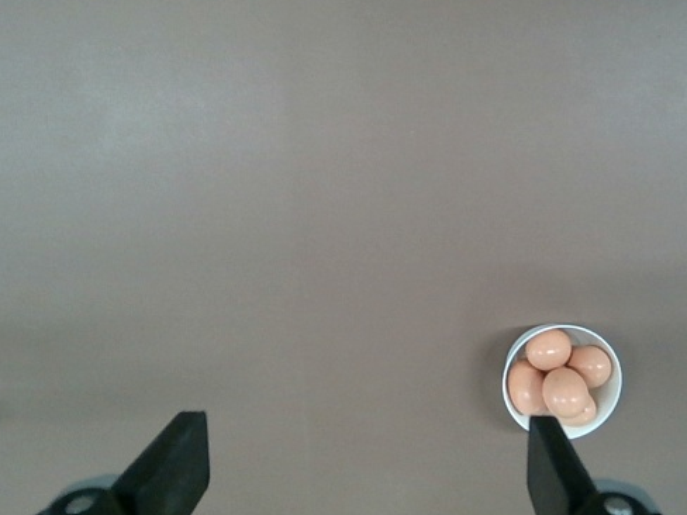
Question: Where does the bowl at column 607, row 396 sit, left or right, with respect to the gripper?
Answer: right

Question: What lateral correction lines the TCP up with the brown egg at column 548, row 352? (in cm) Roughly is fine.
Answer: 15 cm right

